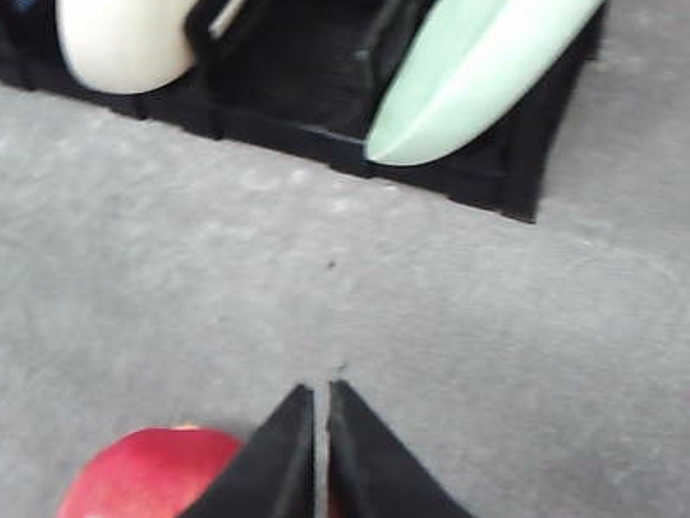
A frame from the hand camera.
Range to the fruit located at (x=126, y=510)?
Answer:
roughly 237 mm
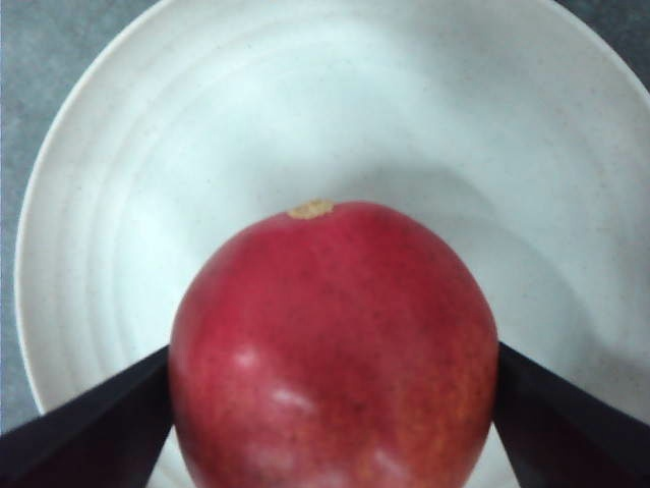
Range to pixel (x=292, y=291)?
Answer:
roughly 86 mm
